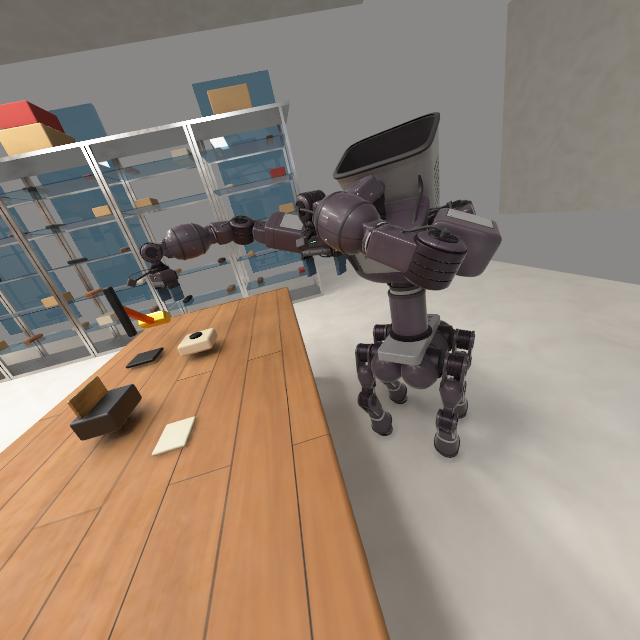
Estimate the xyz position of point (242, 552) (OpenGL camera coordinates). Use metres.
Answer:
(-0.116, -0.348, -0.387)

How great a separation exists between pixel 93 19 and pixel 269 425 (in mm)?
6538

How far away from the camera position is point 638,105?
4.352 meters

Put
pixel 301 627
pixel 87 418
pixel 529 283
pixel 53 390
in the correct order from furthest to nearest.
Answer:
pixel 53 390 → pixel 529 283 → pixel 87 418 → pixel 301 627

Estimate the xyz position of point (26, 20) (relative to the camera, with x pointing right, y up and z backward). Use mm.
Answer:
(-4088, 4171, -3604)

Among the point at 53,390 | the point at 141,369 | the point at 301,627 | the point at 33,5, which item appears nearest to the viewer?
the point at 301,627

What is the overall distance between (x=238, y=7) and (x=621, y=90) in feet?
21.869

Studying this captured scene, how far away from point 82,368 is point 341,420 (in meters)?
3.819

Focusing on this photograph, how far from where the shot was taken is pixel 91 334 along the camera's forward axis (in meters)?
5.113

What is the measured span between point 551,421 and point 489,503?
1.967 ft

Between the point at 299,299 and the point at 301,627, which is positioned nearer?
the point at 301,627

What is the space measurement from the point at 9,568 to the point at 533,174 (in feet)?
29.862

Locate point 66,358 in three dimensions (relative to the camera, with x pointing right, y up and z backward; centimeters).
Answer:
(-380.2, -57.7, -388.0)

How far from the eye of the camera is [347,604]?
1.024 ft

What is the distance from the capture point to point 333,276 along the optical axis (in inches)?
200.39

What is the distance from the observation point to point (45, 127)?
2916 millimetres

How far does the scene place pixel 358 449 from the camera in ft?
4.625

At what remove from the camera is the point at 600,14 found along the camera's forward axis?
4493 mm

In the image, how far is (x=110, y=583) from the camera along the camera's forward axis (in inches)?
15.26

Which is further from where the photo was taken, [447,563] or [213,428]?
[447,563]

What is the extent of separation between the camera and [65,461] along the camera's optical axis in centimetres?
66.0

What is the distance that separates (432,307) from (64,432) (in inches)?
114.25

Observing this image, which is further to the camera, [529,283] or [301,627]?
[529,283]
